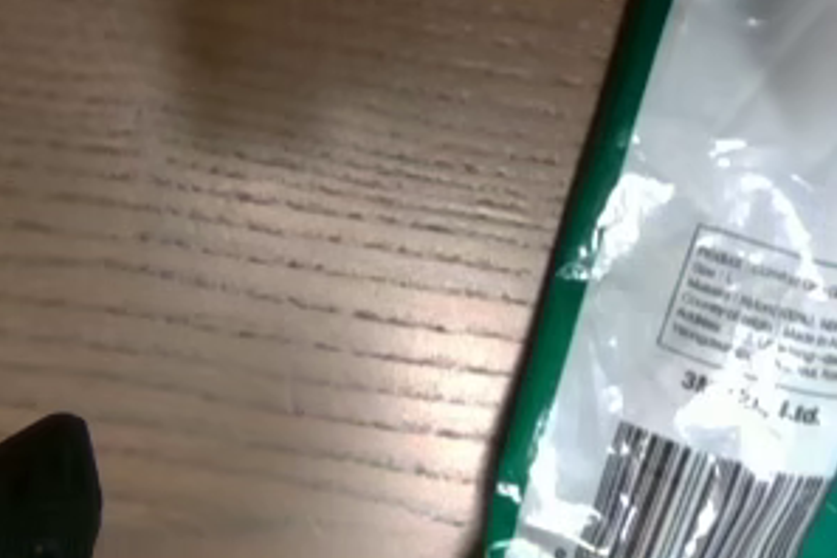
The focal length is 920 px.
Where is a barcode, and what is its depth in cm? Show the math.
Location: (700, 525)
Endpoints: (599, 494), (792, 548)
Size in pixels = √((792 - 599)² + (548 - 494)²) = 200 px
Real size ≈ 3.5 cm
Depth = focal length × real size / size in pixels = 920 × 3.5 / 200 = 16.1 cm
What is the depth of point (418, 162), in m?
0.14
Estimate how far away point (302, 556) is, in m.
0.17
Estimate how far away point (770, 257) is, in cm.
14.1
